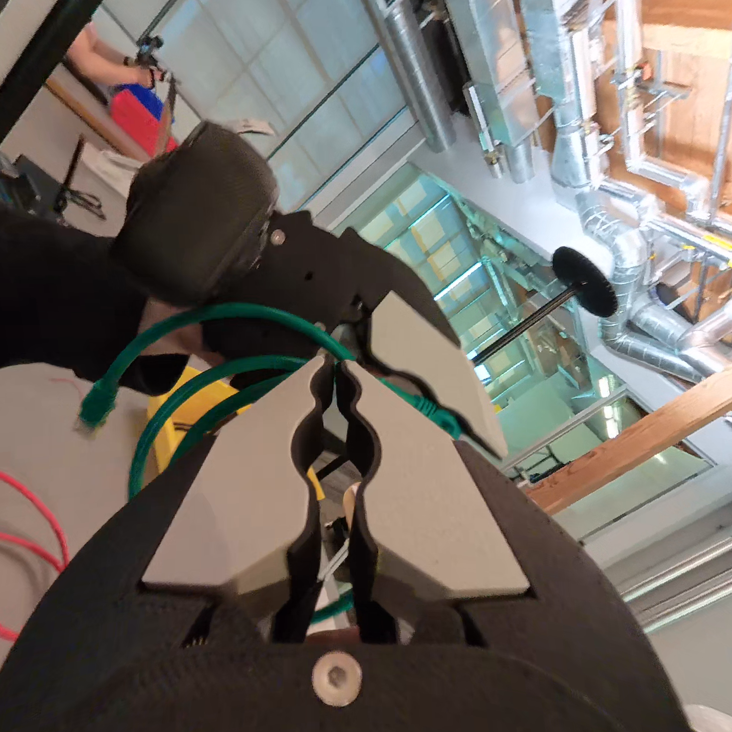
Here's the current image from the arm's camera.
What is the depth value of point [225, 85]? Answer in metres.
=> 4.497 m
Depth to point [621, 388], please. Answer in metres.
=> 4.049 m
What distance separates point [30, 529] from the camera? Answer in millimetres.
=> 369 mm
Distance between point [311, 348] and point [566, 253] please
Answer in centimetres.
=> 209.6 cm
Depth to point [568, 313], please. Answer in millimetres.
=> 4635 mm
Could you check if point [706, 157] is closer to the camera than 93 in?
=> Nope
